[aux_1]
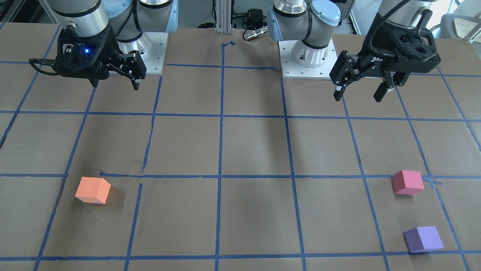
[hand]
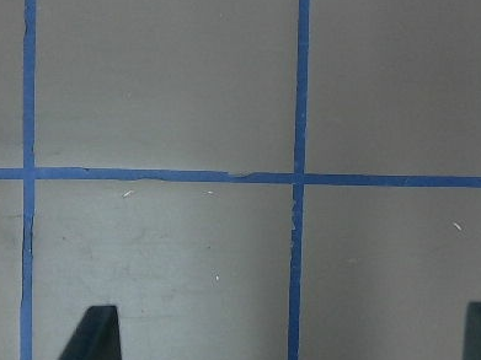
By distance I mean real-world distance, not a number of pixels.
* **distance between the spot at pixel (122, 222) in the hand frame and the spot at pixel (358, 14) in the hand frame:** 11 inches
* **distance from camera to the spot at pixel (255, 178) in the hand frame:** 20 inches
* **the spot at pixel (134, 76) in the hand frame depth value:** 20 inches
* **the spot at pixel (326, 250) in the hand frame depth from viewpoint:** 21 inches
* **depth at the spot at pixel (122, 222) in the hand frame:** 20 inches
